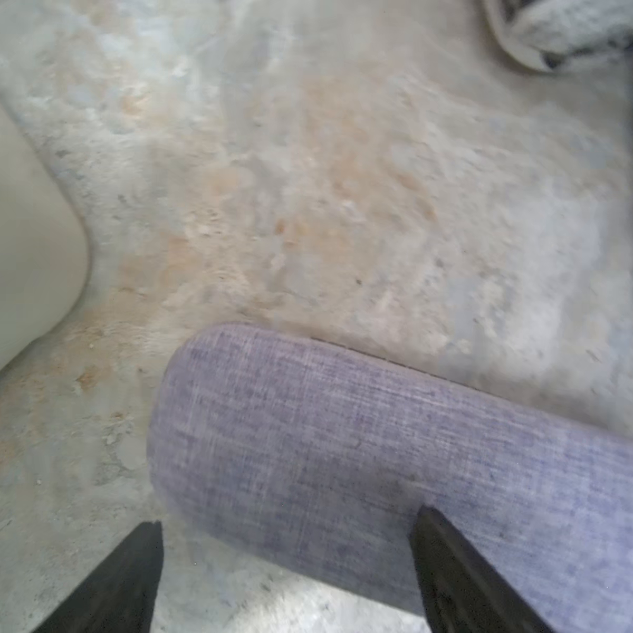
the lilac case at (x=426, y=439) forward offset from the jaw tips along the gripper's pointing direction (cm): 1.3
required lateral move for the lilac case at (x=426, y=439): right
